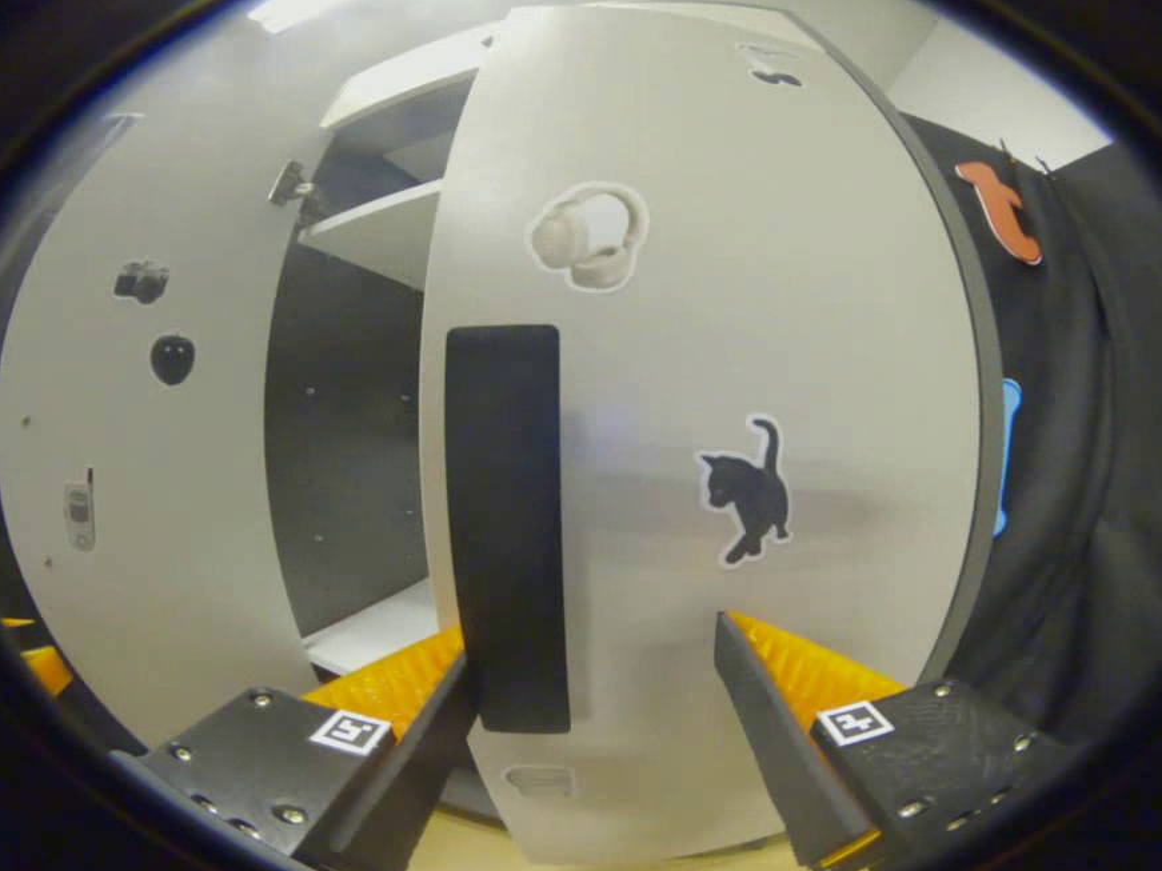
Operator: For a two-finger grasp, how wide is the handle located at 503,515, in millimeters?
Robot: 31 millimeters.
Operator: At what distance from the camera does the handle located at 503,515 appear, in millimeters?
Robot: 113 millimeters.
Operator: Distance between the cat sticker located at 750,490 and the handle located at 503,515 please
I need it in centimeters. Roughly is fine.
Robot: 9 centimeters.
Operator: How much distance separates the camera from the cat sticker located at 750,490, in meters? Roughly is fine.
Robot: 0.15 meters.
